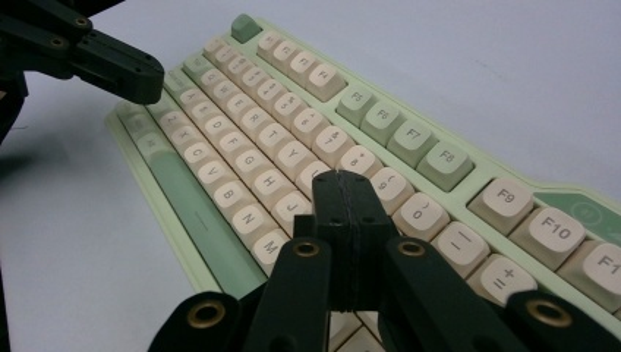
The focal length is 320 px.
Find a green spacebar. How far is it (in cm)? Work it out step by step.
Position in the image: (238, 273)
Edge pixels: (189, 233), (219, 211)
Span in pixels = sqrt((219 - 189)^2 + (233 - 211)^2) = 37 px
Actual span: about 1.7 cm
Depth = focal length * actual span / span in pixels = 320 * 1.7 / 37 = 14.7 cm
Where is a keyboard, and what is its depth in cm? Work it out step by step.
Position in the image: (265, 116)
Edge pixels: (119, 143), (596, 194)
Span in pixels = sqrt((596 - 119)^2 + (194 - 143)^2) = 480 px
Actual span: about 25.5 cm
Depth = focal length * actual span / span in pixels = 320 * 25.5 / 480 = 17.0 cm
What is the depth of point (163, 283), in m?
0.171
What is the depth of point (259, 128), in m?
0.182
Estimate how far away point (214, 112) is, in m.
0.198
